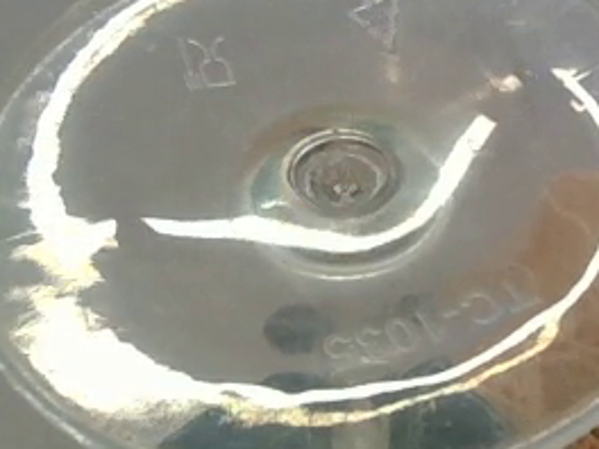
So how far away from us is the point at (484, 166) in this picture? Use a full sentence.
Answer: The point at (484, 166) appears at a camera distance of 3.1 inches.
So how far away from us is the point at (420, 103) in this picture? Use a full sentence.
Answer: The point at (420, 103) appears at a camera distance of 3.3 inches.
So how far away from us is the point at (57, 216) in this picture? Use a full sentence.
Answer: The point at (57, 216) appears at a camera distance of 3.0 inches.
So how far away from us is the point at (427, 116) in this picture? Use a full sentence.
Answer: The point at (427, 116) appears at a camera distance of 3.3 inches.
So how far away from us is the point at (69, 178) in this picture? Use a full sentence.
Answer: The point at (69, 178) appears at a camera distance of 3.1 inches.
